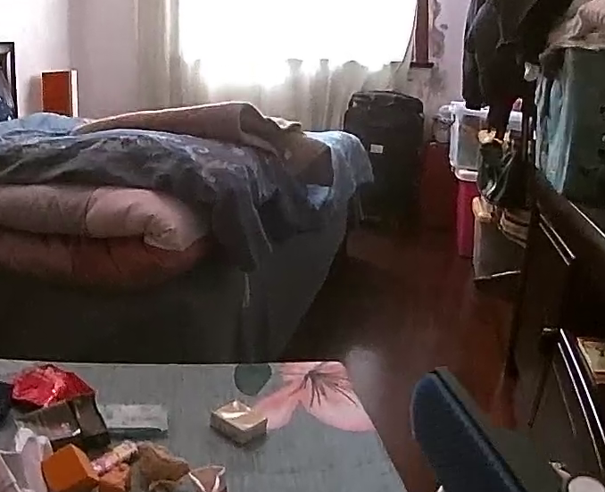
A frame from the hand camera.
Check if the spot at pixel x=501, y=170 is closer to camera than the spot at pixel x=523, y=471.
no
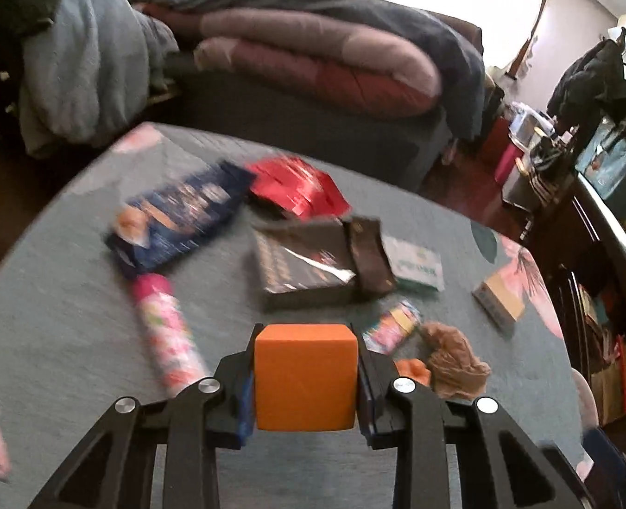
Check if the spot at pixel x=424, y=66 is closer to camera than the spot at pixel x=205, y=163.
no
